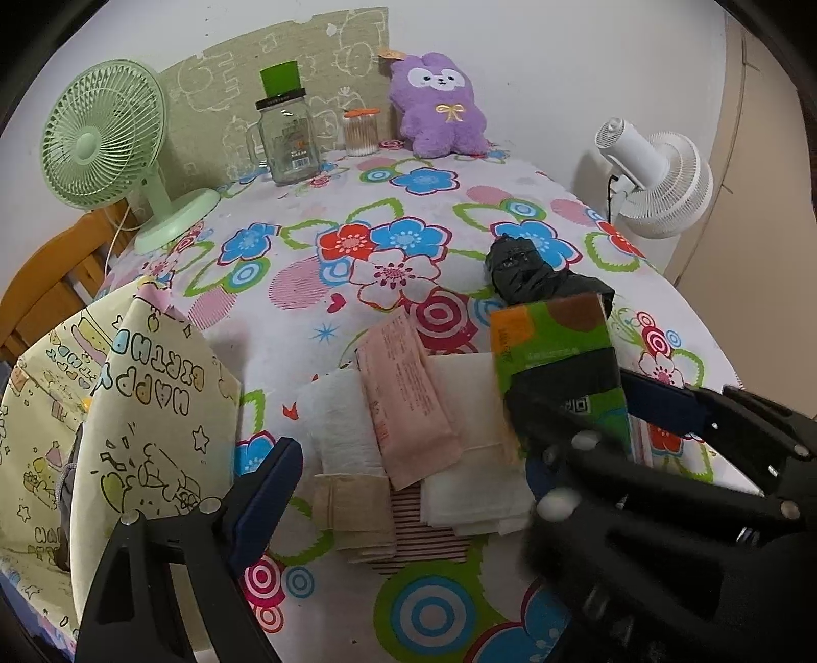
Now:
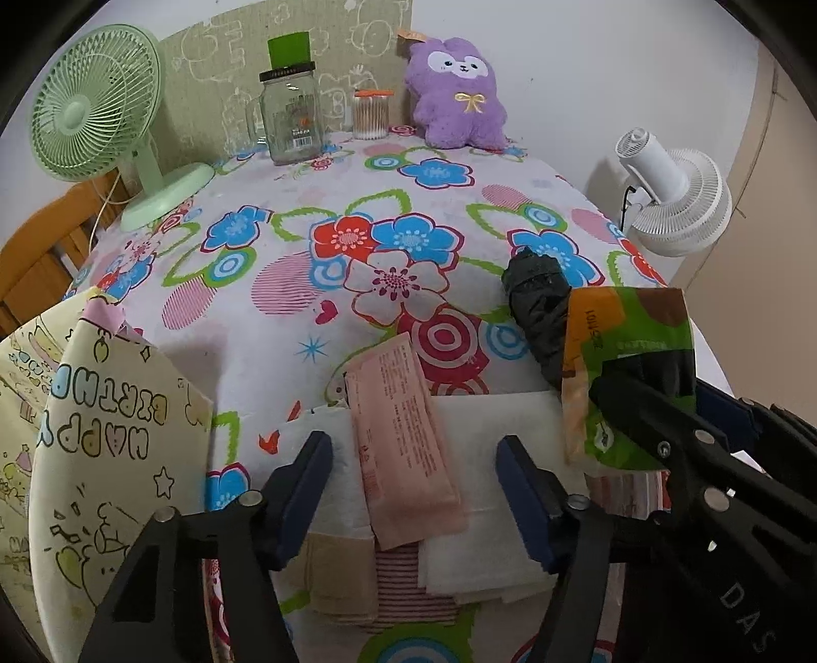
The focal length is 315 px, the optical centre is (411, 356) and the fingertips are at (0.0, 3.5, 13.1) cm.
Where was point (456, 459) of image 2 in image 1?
[450, 401]
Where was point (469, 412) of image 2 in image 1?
[460, 365]
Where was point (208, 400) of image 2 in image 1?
[236, 381]
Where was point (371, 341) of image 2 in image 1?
[376, 322]
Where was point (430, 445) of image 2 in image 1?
[427, 389]
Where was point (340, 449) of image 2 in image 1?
[353, 402]
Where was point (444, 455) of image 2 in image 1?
[439, 397]
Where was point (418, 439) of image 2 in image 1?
[417, 386]
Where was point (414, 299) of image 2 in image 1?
[411, 286]
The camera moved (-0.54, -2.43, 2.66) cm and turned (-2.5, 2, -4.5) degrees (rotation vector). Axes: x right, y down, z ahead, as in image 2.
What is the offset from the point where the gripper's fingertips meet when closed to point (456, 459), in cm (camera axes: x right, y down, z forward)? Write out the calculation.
Match in image 1: (450, 401)
Lens distortion: small
Corrected for the turn = (450, 401) rotated by (2.5, -2, 4.5) degrees = (436, 389)
Disparity in y = 389 - 459 = -70 px
Pixels from centre = 389 - 356 = 33 px
Depth = (focal length * move down - pixels from centre * move ahead) / disparity = (315 * (-2.43) - 33 * 2.66) / (-70) = (-765.45 - 87.78) / (-70) = -853.23 / (-70) = 12.2 cm
Right of the camera ≈ 1.8 cm
Down from the camera ≈ 4.2 cm
Offset = (right, down, depth) - fingertips = (1.8, 4.2, 12.2) - (0.0, 3.5, 13.1) = (1.8, 0.7, -0.9) cm
Would the fingertips close on that exact spot? yes
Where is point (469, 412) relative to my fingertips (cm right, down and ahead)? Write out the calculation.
Match in image 1: (460, 365)
Lens distortion: small
Corrected for the turn = (460, 365) rotated by (2.5, -2, 4.5) degrees = (448, 355)
Disparity in y = 355 - 412 = -57 px
Pixels from centre = 355 - 356 = -1 px
Depth = (focal length * move down - pixels from centre * move ahead) / disparity = (315 * (-2.43) - (-1) * 2.66) / (-57) = (-765.45 - (-2.66)) / (-57) = -762.79 / (-57) = 13.4 cm
Right of the camera = (x - centre x) * depth / focal length = (469 - 411) * 13.4 / 315 = 2.5 cm
Down from the camera = (y - centre y) * depth / focal length = (412 - 356) * 13.4 / 315 = 2.4 cm
Offset = (right, down, depth) - fingertips = (2.5, 2.4, 13.4) - (0.0, 3.5, 13.1) = (2.5, -1.1, 0.3) cm
Would the fingertips close on that exact spot? maybe
